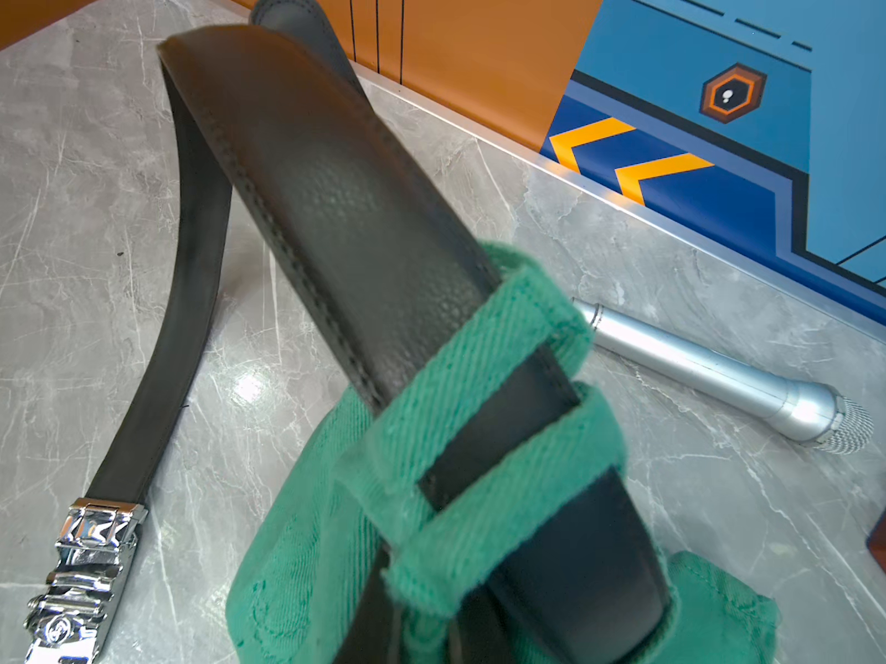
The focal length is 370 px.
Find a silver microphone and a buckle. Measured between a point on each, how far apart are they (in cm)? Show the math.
Silver microphone: at (807, 411), depth ≈ 28.5 cm
Buckle: at (68, 621), depth ≈ 22.4 cm
Difference across the image ≈ 51.7 cm
Depth difference = 28.5 - 22.4 = 6.1 cm
Total distance = √(difference across the image² + depth difference²) = √(51.7² + 6.1²) = 52.1 cm
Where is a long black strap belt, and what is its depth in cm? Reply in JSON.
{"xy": [389, 273], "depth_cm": 7.0}
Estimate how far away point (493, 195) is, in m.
0.401
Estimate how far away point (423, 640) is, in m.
0.061
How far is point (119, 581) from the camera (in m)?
0.234
